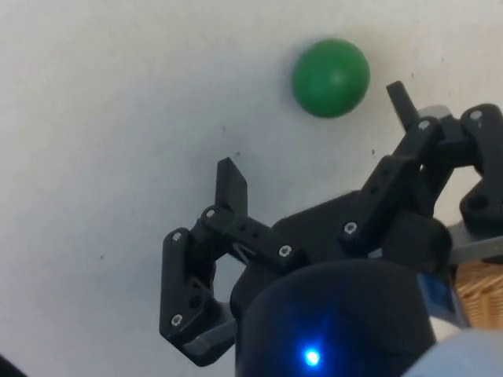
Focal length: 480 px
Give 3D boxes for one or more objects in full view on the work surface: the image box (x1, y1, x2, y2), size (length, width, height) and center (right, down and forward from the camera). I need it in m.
green ball: [292, 39, 370, 118]; [0.039, 0.037, 0.043]; [0.043, -0.066, 0.269] m

